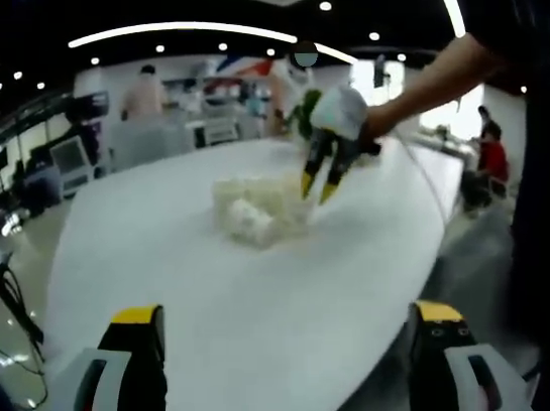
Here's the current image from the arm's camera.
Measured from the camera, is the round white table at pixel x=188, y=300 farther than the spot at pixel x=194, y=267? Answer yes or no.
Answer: no
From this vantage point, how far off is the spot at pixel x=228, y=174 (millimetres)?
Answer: 762
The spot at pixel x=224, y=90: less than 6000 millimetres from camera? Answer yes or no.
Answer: yes
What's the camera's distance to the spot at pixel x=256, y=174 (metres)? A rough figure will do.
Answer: 0.75
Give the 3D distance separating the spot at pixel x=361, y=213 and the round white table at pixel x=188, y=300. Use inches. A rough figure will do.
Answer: 17
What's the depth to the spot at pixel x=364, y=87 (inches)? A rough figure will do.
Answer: 188
